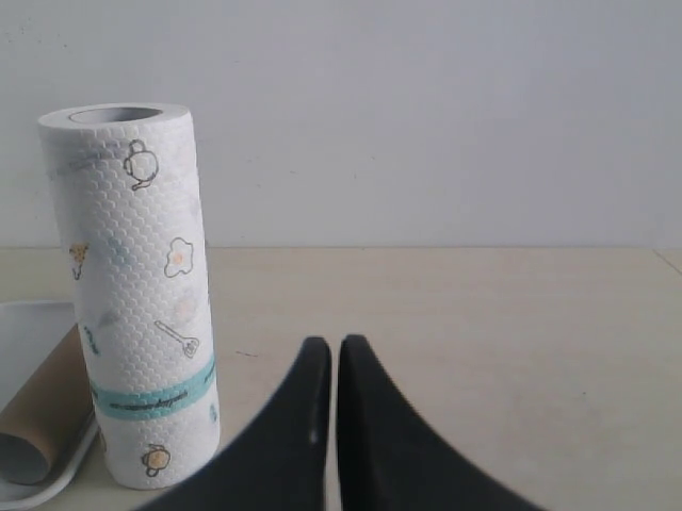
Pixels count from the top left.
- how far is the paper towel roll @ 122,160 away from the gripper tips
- About 8.2 inches.
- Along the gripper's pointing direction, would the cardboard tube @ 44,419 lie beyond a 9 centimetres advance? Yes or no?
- Yes.
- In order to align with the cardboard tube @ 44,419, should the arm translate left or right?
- Pretty sure it's left.
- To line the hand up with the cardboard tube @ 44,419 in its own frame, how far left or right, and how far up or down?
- You'd move 8.0 inches left and 7.1 inches down.
